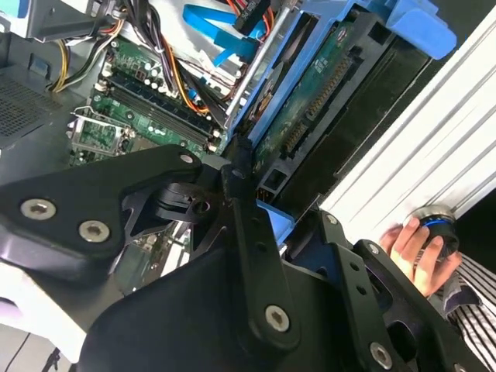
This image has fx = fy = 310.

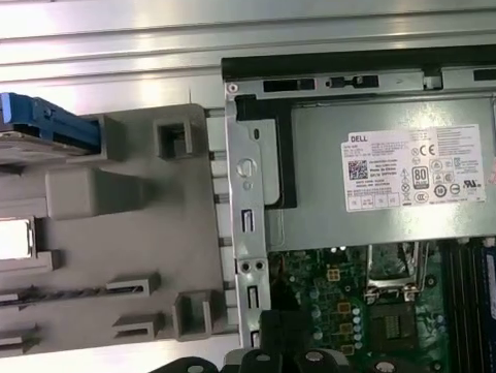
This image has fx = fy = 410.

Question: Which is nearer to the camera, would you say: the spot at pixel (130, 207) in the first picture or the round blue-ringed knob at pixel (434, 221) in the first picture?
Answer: the spot at pixel (130, 207) in the first picture

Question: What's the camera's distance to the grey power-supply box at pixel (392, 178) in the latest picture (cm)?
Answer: 22.0 cm

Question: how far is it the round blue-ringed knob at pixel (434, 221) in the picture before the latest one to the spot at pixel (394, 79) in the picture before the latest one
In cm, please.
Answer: 41.3 cm

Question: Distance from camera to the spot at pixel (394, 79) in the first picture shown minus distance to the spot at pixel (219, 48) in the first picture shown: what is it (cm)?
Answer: -25.6 cm

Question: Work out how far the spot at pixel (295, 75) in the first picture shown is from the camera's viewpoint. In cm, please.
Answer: 12.9 cm

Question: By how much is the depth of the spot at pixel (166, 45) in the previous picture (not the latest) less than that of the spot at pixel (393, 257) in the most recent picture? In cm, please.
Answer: 6.5 cm

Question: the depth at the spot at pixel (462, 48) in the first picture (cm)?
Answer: 34.6 cm

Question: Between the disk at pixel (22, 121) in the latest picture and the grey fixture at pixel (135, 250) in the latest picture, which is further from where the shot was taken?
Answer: the grey fixture

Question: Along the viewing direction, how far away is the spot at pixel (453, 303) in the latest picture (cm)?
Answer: 35.6 cm

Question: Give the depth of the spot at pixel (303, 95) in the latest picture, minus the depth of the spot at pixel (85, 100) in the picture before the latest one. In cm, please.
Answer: -18.0 cm

